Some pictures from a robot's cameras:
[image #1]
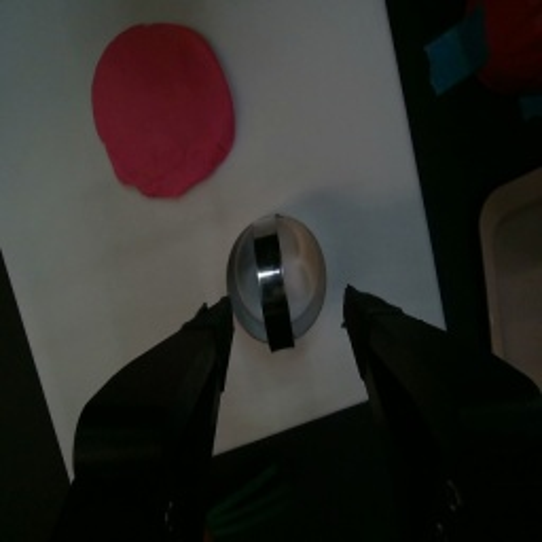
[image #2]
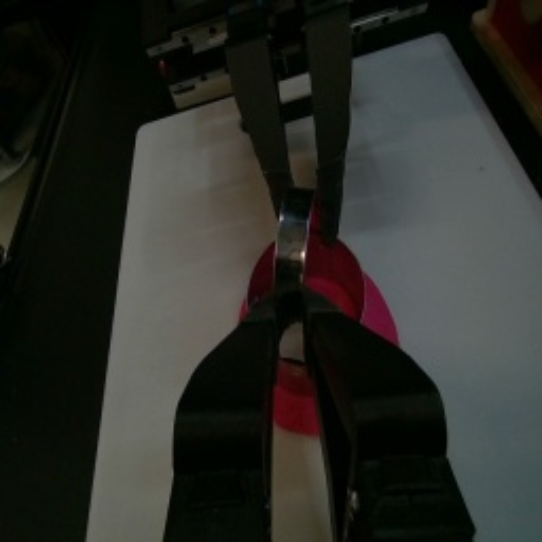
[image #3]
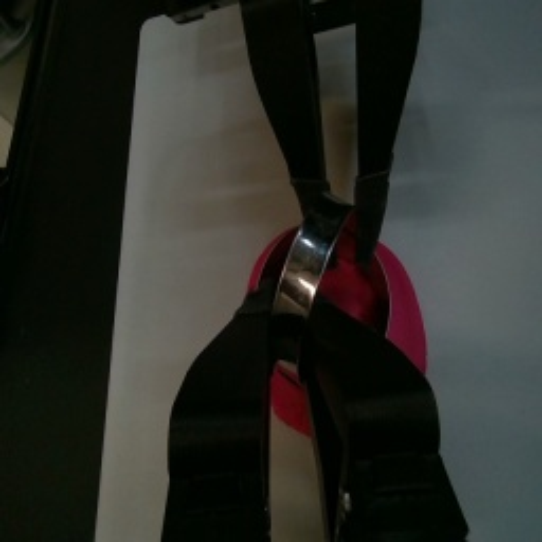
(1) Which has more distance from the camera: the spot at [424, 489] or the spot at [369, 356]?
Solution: The spot at [369, 356]
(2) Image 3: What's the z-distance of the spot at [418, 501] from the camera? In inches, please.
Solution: 2.6 inches
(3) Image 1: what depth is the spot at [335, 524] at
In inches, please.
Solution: 9.3 inches
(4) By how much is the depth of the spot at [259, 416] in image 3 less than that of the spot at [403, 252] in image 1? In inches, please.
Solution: 5.5 inches
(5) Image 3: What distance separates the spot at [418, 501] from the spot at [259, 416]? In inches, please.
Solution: 1.3 inches
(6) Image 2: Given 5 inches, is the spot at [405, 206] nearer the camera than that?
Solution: No
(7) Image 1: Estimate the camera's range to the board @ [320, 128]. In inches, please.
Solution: 8.0 inches
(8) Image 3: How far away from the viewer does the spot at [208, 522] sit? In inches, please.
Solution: 2.5 inches
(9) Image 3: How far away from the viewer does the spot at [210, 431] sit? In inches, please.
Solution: 2.8 inches
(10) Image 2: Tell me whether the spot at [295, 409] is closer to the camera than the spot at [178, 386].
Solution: Yes
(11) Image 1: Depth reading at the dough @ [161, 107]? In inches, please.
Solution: 7.9 inches
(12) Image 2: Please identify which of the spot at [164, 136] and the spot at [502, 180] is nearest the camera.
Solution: The spot at [502, 180]
